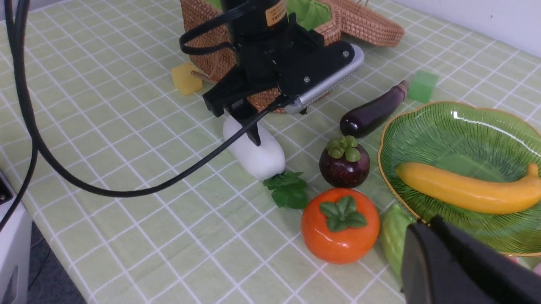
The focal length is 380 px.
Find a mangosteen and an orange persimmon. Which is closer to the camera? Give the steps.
Mangosteen: at (344, 159), depth ≈ 46.5 cm
Orange persimmon: at (340, 216), depth ≈ 40.3 cm
Compare the depths: 40.3 < 46.5
Answer: orange persimmon
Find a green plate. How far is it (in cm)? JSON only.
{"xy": [474, 142], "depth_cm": 55.6}
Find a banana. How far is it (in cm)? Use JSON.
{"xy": [483, 196], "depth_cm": 45.0}
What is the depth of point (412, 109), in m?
0.61
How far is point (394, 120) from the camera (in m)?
0.54
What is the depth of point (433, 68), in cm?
70.0
